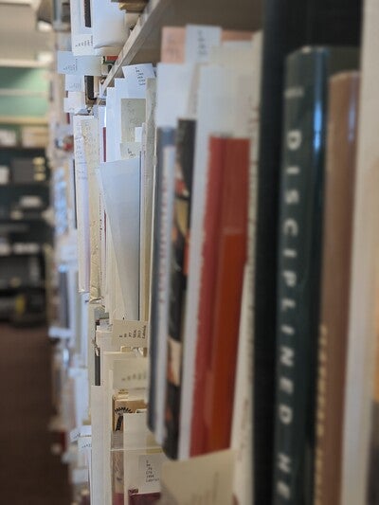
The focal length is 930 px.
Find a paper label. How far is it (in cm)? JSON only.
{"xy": [78, 64], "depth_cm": 113.9}
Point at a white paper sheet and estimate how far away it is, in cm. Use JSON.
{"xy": [124, 224], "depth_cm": 86.9}
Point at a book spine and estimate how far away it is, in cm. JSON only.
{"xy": [178, 279], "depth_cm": 58.8}
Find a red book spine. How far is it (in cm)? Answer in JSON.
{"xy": [207, 293], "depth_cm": 58.2}
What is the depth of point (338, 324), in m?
0.515
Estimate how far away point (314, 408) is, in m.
0.535
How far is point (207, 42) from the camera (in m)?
0.590
